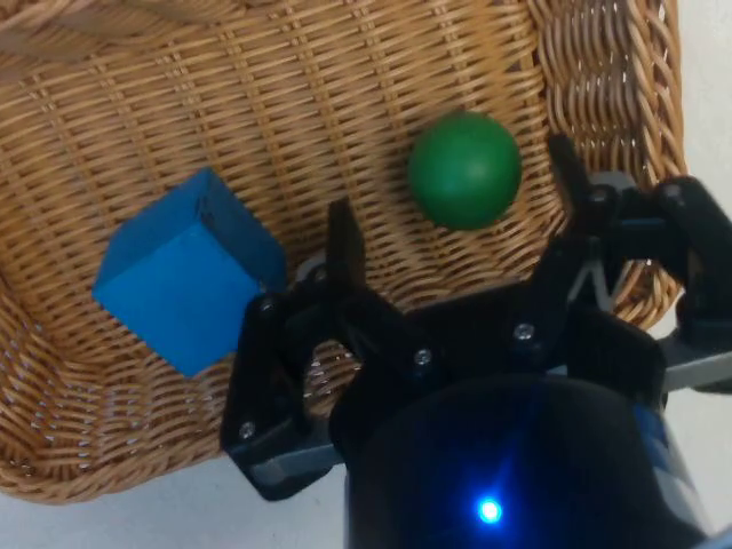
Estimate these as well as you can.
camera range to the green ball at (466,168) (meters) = 0.25
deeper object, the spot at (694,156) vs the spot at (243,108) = spot at (694,156)
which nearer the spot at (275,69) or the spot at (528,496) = spot at (528,496)
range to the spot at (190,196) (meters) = 0.26
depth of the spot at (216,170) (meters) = 0.28
